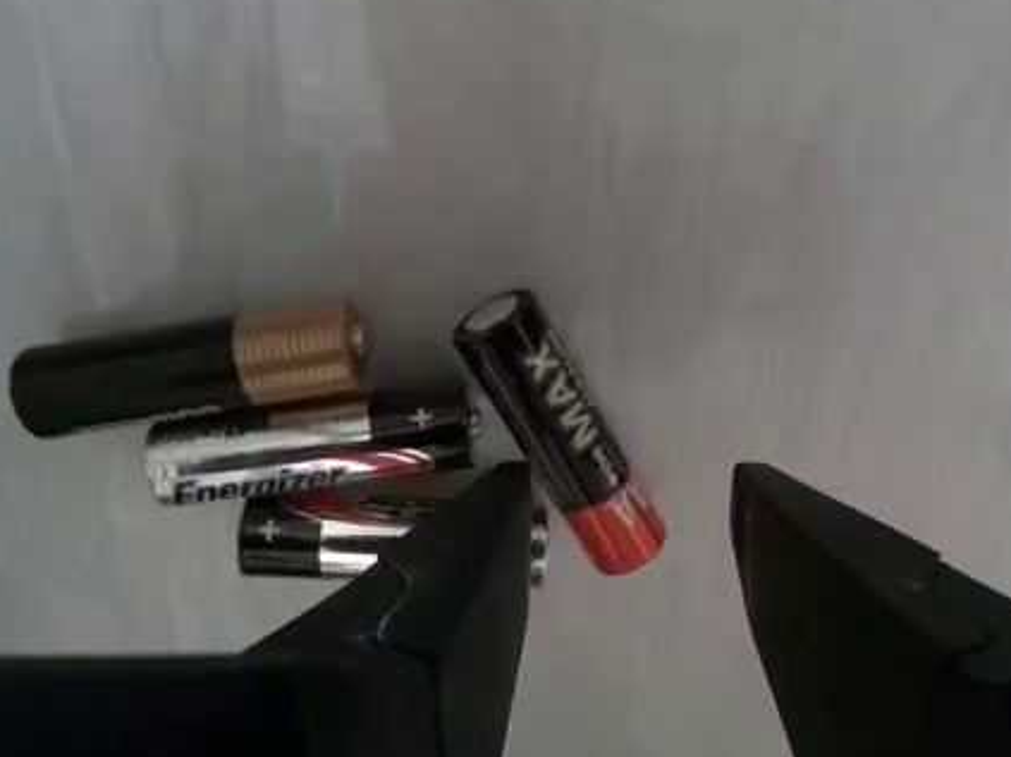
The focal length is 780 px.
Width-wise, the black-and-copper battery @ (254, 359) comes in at 13 millimetres.
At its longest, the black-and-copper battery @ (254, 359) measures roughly 52 millimetres.
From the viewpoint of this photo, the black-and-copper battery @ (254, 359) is 114 millimetres away.
